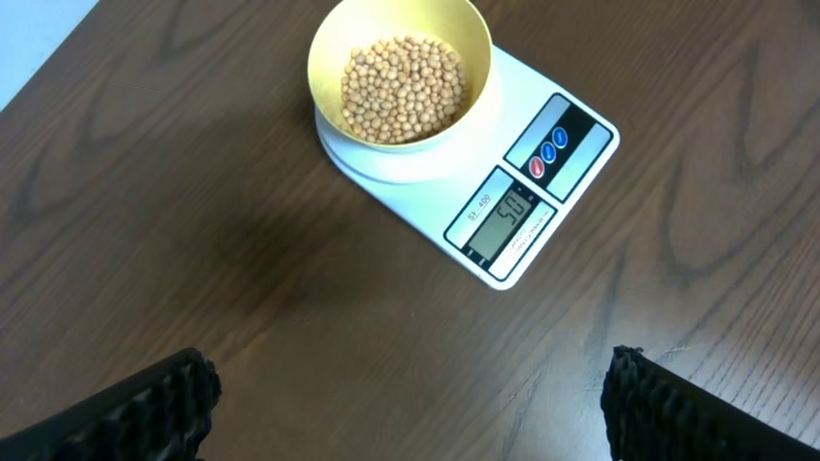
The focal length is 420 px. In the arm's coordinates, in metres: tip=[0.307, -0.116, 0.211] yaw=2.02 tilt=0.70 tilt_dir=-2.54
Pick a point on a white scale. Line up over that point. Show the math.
White scale: pixel (488, 190)
Where the gripper would land: (447, 346)
Gap right in the picture ~ 0.031 m
Gap up in the picture ~ 0.111 m
Picture right, in the arm's axes = (cos(yaw), sin(yaw)) = (cos(2.02), sin(2.02)) = (-0.434, 0.901)
Picture up, in the arm's axes = (-sin(yaw), cos(yaw)) = (-0.901, -0.434)
Move = gap right * picture right + gap up * picture up = 0.031 * (-0.434, 0.901) + 0.111 * (-0.901, -0.434) = (-0.113, -0.020) m
Goal = tip + move = (0.307, -0.116) + (-0.113, -0.020) = (0.194, -0.136) m
Distance to move = sqrt((-0.113)**2 + (-0.020)**2) = 0.115 m
Lined up already (within 0.02 m)? 0.115 >= 0.02, so no
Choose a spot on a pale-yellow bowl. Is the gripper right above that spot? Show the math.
Pale-yellow bowl: pixel (363, 21)
Where the gripper would land: (447, 346)
Gap right in the picture ~ -0.055 m
Gap up in the picture ~ 0.222 m
Picture right, in the arm's axes = (cos(yaw), sin(yaw)) = (cos(2.02), sin(2.02)) = (-0.434, 0.901)
Picture up, in the arm's axes = (-sin(yaw), cos(yaw)) = (-0.901, -0.434)
Move = gap right * picture right + gap up * picture up = -0.055 * (-0.434, 0.901) + 0.222 * (-0.901, -0.434) = (-0.176, -0.146) m
Goal = tip + move = (0.307, -0.116) + (-0.176, -0.146) = (0.131, -0.262) m
Distance to move = sqrt((-0.176)**2 + (-0.146)**2) = 0.229 m
Lined up (within 0.02 m)? 0.229 >= 0.02, so no
